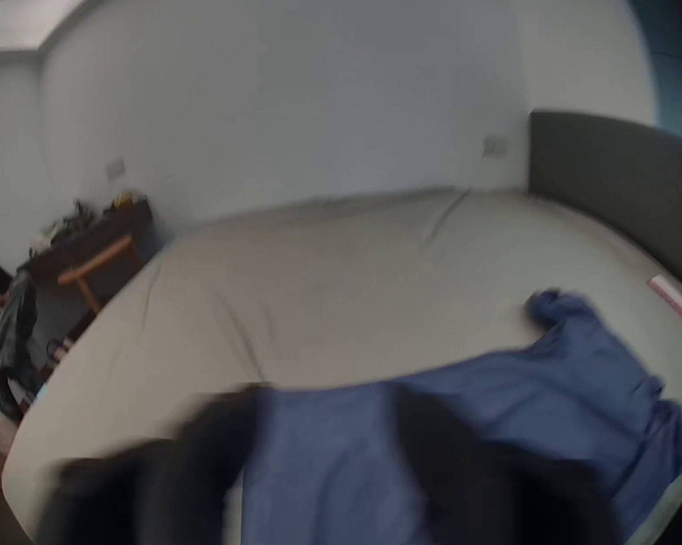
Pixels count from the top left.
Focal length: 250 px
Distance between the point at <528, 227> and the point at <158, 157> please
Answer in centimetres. 175.8 cm.
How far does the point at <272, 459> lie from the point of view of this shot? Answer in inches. 8.3 in.
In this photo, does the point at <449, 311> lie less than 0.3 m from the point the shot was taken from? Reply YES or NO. NO.
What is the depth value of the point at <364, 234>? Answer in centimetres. 78.4 cm.
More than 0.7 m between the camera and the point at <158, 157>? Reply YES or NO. YES.
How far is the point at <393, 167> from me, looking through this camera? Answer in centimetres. 117.5 cm.
